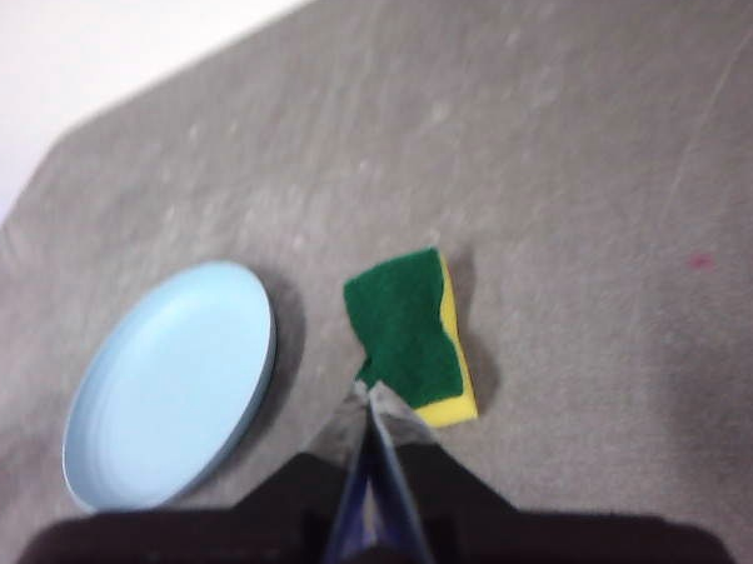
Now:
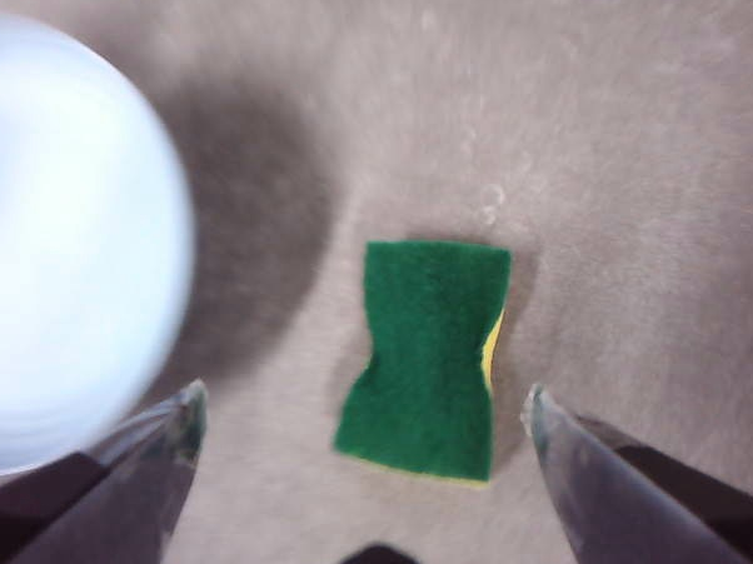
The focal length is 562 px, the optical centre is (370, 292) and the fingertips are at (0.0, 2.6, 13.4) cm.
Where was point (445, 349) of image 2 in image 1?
[409, 320]
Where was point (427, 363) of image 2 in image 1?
[398, 333]
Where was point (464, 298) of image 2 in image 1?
[414, 286]
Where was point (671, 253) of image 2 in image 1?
[558, 216]
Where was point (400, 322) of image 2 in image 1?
[373, 316]
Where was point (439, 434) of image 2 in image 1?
[418, 373]
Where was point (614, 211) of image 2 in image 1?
[513, 210]
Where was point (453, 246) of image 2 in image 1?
[397, 259]
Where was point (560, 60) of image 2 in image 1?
[451, 149]
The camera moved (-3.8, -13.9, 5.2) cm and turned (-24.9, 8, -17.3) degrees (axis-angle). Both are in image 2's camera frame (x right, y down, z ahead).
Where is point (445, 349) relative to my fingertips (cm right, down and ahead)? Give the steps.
Same point in image 1: (409, 320)
Lens distortion: small
Without the rotation = (409, 320) rotated by (24.9, -8, 17.3) degrees = (359, 67)
Shift in y = 67 - 349 = -282 px
Pixels from centre = 67 - 292 = -225 px
Depth = (focal length * move down - pixels from centre * move ahead) / shift = (562 * (-13.9) - (-225) * 5.2) / (-282) = (-7811.8 - (-1170)) / (-282) = -6641.8 / (-282) = 23.6 cm
Right of the camera = (x - centre x) * depth / focal length = (445 - 370) * 23.6 / 562 = 3.1 cm
Down from the camera = (y - centre y) * depth / focal length = (349 - 292) * 23.6 / 562 = 2.4 cm
Offset = (right, down, depth) - fingertips = (3.1, 2.4, 23.6) - (0.0, 2.6, 13.4) = (3.1, -0.2, 10.2) cm
Between the fingers? no
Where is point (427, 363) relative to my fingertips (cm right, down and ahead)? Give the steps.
Same point in image 1: (398, 333)
Lens distortion: small
Without the rotation = (398, 333) rotated by (24.9, -8, 17.3) degrees = (343, 77)
Shift in y = 77 - 363 = -286 px
Pixels from centre = 77 - 292 = -215 px
Depth = (focal length * move down - pixels from centre * move ahead) / shift = (562 * (-13.9) - (-215) * 5.2) / (-286) = (-7811.8 - (-1118)) / (-286) = -6693.8 / (-286) = 23.4 cm
Right of the camera = (x - centre x) * depth / focal length = (427 - 370) * 23.4 / 562 = 2.4 cm
Down from the camera = (y - centre y) * depth / focal length = (363 - 292) * 23.4 / 562 = 3.0 cm
Offset = (right, down, depth) - fingertips = (2.4, 3.0, 23.4) - (0.0, 2.6, 13.4) = (2.4, 0.4, 10.0) cm
Between the fingers? no
